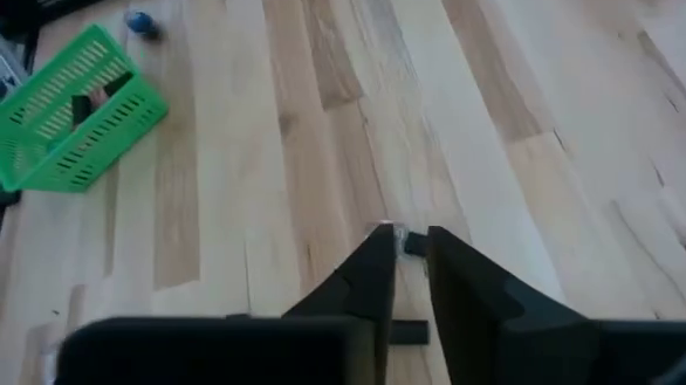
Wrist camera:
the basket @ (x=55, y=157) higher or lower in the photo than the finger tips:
Higher
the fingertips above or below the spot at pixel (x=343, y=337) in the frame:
Above
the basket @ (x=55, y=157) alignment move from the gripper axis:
Left 30 cm, then down 5 cm
